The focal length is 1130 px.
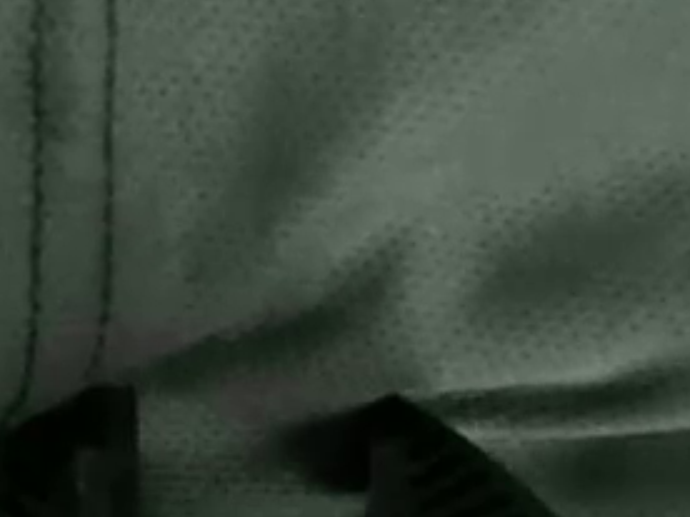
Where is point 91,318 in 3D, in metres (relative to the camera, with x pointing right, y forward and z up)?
(-0.025, 0.112, -0.006)

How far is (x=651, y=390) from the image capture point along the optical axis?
130 millimetres

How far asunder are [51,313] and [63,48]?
27 millimetres

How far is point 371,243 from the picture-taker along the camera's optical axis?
0.376 feet

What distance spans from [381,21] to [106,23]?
0.025 meters

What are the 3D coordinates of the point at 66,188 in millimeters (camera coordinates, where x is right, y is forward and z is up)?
(-26, 106, 7)

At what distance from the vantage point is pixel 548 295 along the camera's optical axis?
0.403ft

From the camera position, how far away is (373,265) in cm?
11.6

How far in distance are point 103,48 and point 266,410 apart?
0.138 ft

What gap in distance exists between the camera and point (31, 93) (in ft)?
0.337

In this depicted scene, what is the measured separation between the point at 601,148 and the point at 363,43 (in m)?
0.028

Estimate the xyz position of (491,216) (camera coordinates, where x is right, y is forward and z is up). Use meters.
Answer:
(0.014, 0.118, 0.004)

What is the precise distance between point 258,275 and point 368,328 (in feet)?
0.044

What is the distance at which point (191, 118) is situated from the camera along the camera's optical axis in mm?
104

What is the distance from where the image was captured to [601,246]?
123 mm

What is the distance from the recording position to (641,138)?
0.390ft

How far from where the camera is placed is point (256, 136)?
106mm

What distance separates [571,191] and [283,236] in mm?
30
